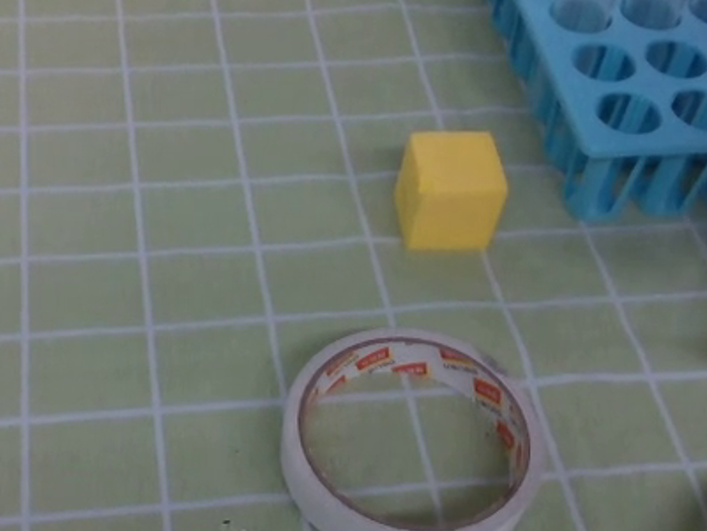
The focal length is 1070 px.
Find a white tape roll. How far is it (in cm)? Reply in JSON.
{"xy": [379, 351], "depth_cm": 42.0}
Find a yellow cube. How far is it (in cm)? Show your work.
Pixel: (453, 181)
Edge pixels: (451, 131), (451, 248)
Span in pixels = 248 - 131 = 117 px
Real span ≈ 5.0 cm
Distance from the camera = focal length × real span / span in pixels = 1070 × 5.0 / 117 = 45.7 cm
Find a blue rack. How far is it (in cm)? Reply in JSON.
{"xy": [672, 119], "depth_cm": 45.6}
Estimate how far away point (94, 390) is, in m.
0.417
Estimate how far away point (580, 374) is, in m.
0.436
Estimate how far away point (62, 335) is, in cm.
43.3
